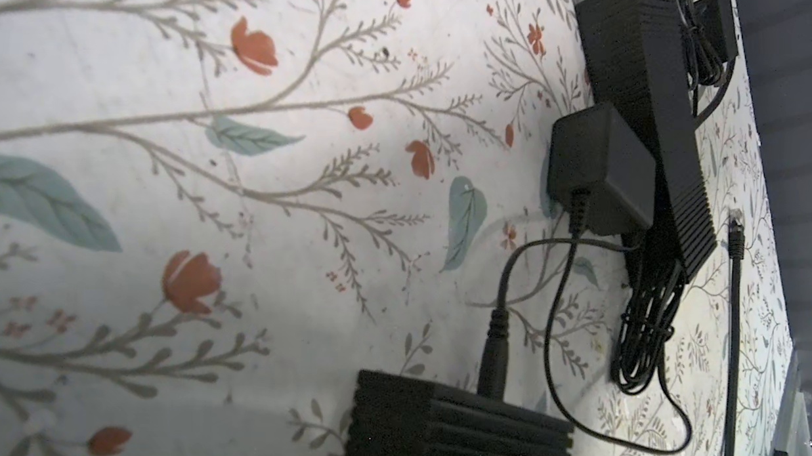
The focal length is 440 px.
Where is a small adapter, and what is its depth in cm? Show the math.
Location: (600, 157)
Edge pixels: (598, 234), (605, 102)
Apparent size = sqrt((605 - 598)^2 + (234 - 102)^2) = 132 px
Actual size ≈ 5.4 cm
Distance from the camera = focal length * actual size / apparent size = 440 * 5.4 / 132 = 18.0 cm
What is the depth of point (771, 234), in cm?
54.0
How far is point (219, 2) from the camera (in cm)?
9.9
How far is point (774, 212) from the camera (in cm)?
56.9
